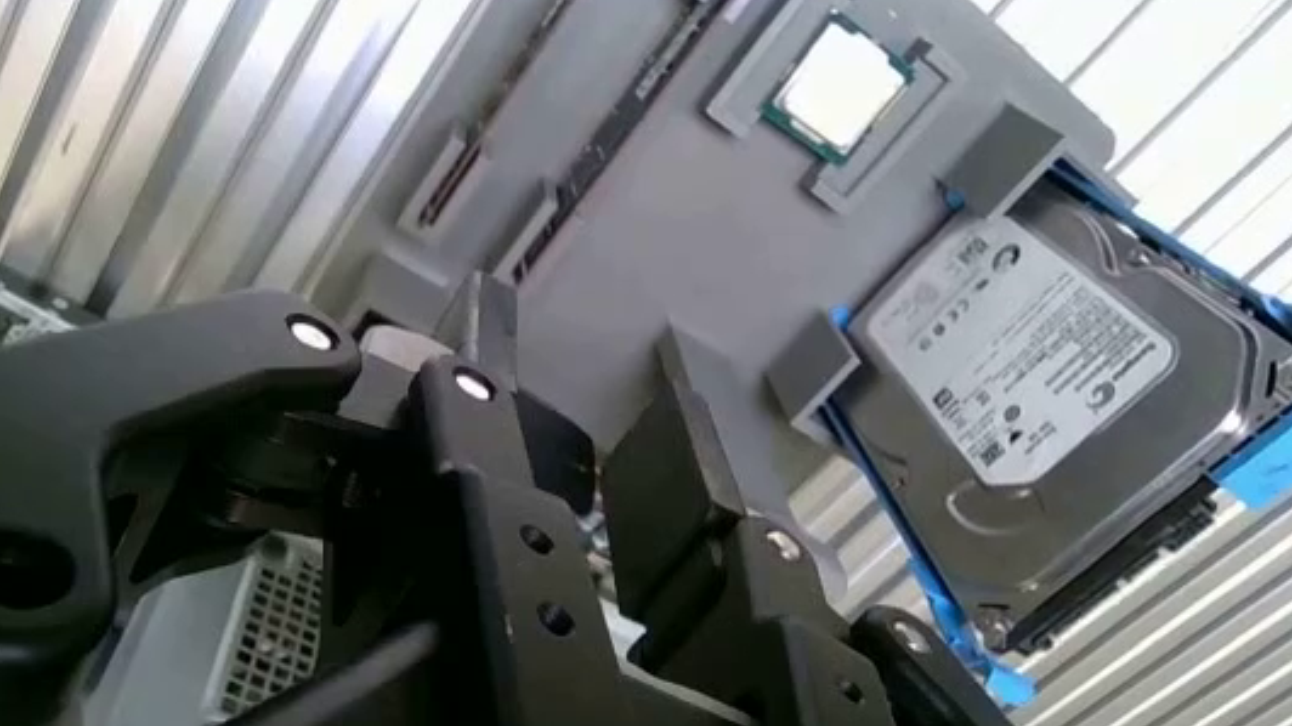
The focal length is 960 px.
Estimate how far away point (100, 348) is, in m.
0.085
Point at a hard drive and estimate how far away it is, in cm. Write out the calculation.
Location: (1057, 387)
Endpoints: (899, 521), (1202, 270)
Size in pixels = √((1202 − 899)² + (521 − 270)²) = 393 px
Physical size ≈ 10.3 cm
Distance = focal length × physical size / size in pixels = 960 × 10.3 / 393 = 25.2 cm
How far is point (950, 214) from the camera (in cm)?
34.1
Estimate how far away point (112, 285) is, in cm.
35.2
